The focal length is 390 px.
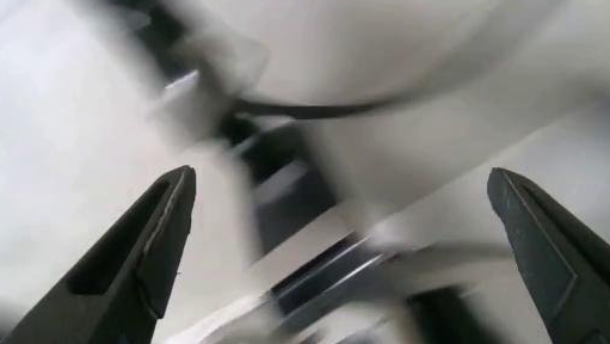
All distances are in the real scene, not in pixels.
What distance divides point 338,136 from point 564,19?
0.49m

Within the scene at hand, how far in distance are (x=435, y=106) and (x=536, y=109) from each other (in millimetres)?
270

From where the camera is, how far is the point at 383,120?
2.615ft

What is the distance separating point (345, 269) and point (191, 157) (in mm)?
337

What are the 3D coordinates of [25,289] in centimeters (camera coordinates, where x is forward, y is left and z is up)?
(73.9, 52.9, -22.3)

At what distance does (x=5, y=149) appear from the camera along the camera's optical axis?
0.57 meters

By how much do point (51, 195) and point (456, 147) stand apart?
811 millimetres

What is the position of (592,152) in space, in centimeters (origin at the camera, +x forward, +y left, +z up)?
(83.1, -62.6, 4.3)

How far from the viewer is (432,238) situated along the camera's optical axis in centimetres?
90.2

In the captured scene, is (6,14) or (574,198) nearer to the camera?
(6,14)

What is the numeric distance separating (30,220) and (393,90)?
679 mm

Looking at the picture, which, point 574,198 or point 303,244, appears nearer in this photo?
point 303,244

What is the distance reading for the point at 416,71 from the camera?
742mm

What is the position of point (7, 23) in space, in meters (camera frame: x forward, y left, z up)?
(0.487, 0.361, 0.180)

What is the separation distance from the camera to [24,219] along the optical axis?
0.65 meters

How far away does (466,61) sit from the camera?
755 mm

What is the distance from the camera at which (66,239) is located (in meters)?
0.69

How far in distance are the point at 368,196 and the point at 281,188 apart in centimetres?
43.9

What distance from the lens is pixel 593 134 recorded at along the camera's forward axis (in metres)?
0.85

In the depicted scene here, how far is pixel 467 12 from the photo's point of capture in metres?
0.69

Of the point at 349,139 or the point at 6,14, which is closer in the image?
the point at 6,14
